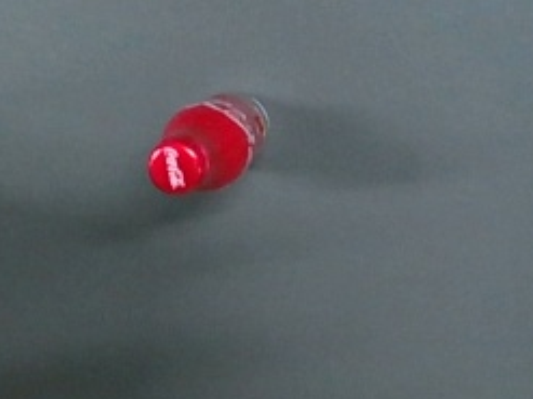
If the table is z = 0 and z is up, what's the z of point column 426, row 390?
0.000 m
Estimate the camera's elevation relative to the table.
0.591 m
